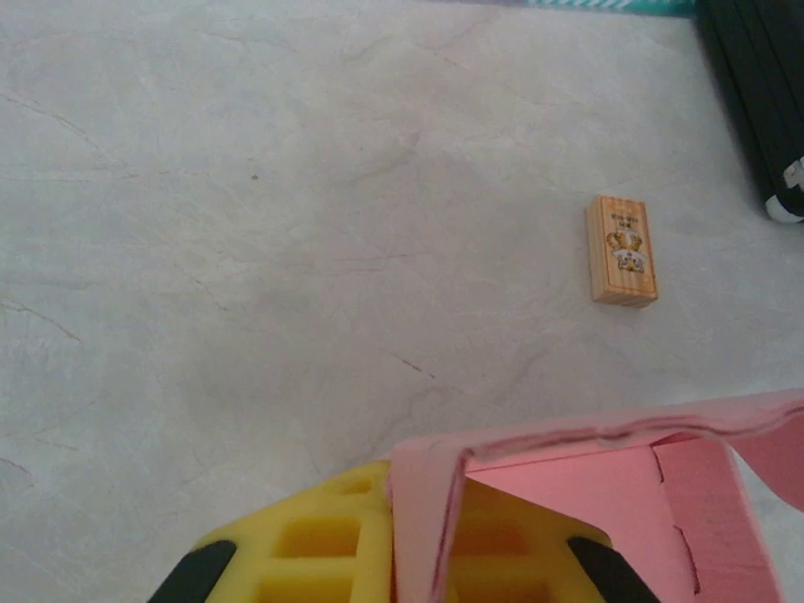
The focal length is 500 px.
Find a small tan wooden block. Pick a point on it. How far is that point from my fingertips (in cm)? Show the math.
Where the fingertips would meet: at (399, 489), depth ≈ 9.3 cm
Small tan wooden block: at (621, 251), depth ≈ 25.9 cm
Forward = object depth - fingertip depth = 25.9 - 9.3 = 16.6 cm
Right of the fingertips ≈ 11.9 cm
Down from the fingertips ≈ -6.2 cm
Total distance = √(forward² + right² + down²) = √(16.6² + 11.9² + (-6.2)²) = 21.3 cm
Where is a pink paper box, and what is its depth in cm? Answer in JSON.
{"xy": [648, 474], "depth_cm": 22.5}
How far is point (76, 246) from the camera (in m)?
0.230
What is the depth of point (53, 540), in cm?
18.4
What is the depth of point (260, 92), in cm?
28.3
